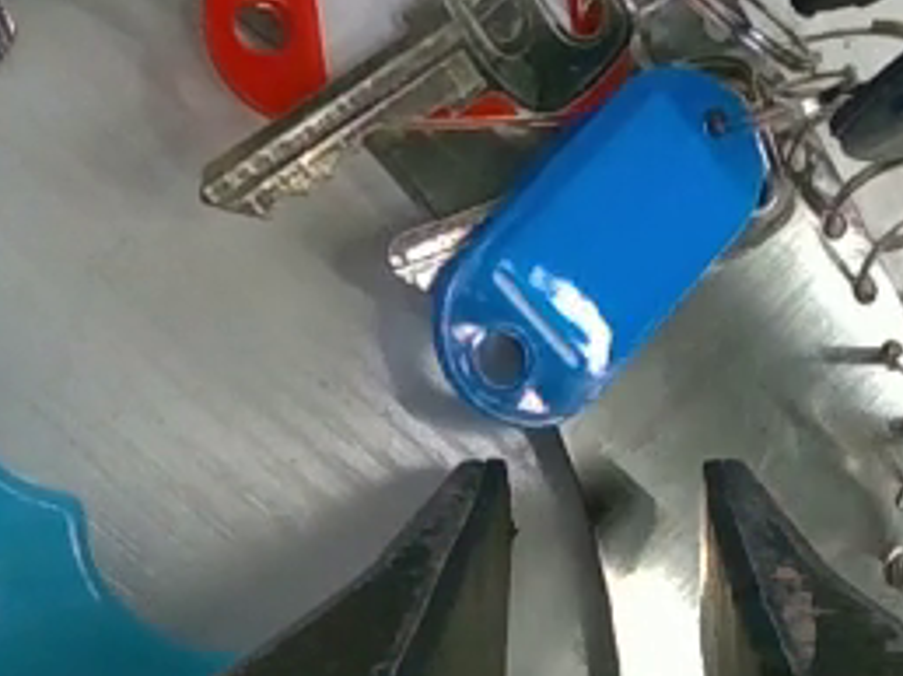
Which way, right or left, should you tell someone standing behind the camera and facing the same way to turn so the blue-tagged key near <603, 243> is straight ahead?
right
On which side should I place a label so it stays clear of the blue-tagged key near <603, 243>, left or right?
left
